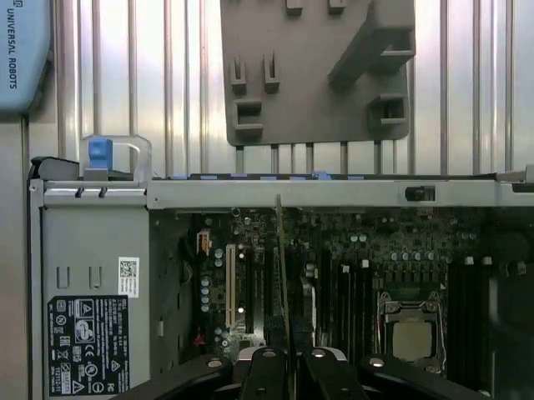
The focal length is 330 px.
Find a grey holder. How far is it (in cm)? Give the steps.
Pixel: (315, 70)
Edges: (224, 73), (404, 69)
Size in the image = sqrt((404 - 224)**2 + (73 - 69)**2) = 180 px
Actual size ~ 20.3 cm
Depth = focal length * actual size / size in the image = 330 * 20.3 / 180 = 37.2 cm
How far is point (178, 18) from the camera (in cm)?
36.9
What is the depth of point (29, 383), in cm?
36.1
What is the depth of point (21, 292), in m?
0.362
